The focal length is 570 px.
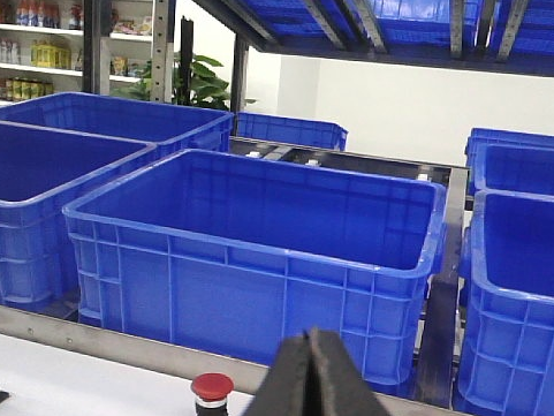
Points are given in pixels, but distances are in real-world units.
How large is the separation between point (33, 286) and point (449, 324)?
21.16 inches

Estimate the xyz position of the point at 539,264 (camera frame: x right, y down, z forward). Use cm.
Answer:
(38.8, 8.3, 82.6)

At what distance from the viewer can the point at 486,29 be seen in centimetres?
197.9

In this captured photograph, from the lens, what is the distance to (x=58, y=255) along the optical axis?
2.497ft

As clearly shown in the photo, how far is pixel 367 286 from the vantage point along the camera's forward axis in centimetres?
57.1

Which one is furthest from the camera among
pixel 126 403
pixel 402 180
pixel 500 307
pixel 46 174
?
pixel 46 174

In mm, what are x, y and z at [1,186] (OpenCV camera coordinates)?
(-515, -40, 1094)

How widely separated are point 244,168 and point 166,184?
0.126 metres

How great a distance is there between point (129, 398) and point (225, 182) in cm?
40.7

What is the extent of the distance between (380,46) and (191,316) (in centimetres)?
191.8

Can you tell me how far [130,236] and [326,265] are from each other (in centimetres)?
23.0

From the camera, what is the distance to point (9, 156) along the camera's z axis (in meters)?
1.071

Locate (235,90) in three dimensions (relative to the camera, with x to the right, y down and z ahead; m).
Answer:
(-0.182, -0.519, 2.532)

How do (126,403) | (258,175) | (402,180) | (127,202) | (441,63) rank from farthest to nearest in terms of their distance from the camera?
(441,63), (258,175), (402,180), (127,202), (126,403)

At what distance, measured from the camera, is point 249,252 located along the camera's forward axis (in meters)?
0.607

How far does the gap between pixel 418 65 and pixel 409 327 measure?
200.2cm

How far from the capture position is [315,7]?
1910mm

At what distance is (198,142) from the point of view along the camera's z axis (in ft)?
3.607

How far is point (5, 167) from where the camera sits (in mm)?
1081

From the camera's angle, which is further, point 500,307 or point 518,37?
point 518,37

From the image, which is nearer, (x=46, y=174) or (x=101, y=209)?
(x=101, y=209)

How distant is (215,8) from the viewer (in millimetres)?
2058

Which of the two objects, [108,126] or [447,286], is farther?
[108,126]
